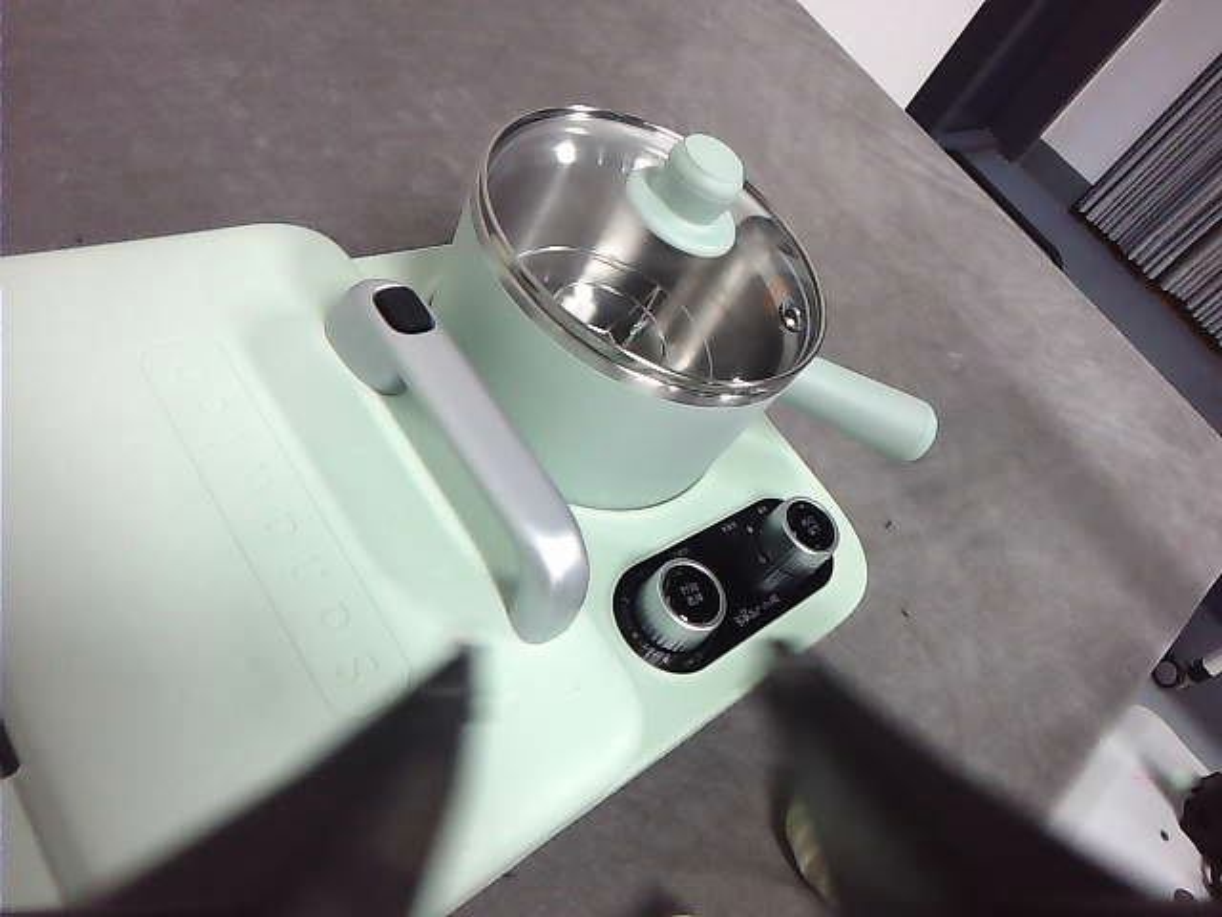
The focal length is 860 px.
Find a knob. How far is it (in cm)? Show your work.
Location: (680, 600)
Opposite edges: (650, 636), (712, 574)
Apparent span = √((712 - 650)² + (636 - 574)²) = 88 px
Actual span ≈ 3.6 cm
Distance = focal length · actual span / apparent span = 860 · 3.6 / 88 = 35.2 cm
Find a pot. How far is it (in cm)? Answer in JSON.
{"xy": [592, 342], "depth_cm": 30.5}
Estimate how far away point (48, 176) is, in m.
0.427
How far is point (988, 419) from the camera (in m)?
0.666
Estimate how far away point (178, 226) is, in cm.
44.2
